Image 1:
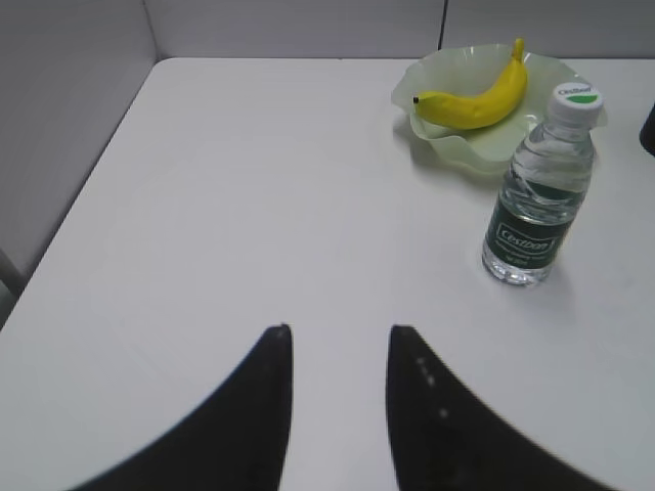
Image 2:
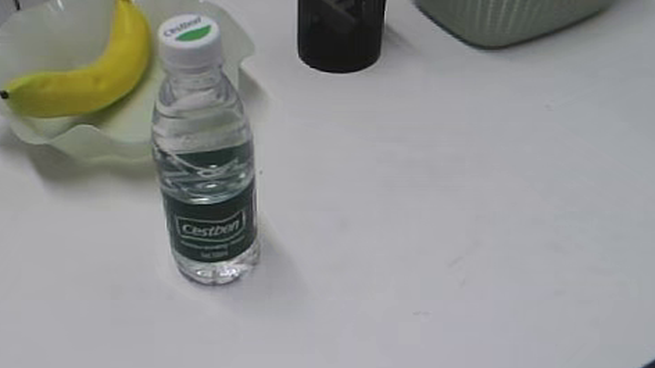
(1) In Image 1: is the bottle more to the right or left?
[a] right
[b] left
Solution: [a]
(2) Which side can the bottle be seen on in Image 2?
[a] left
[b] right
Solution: [a]
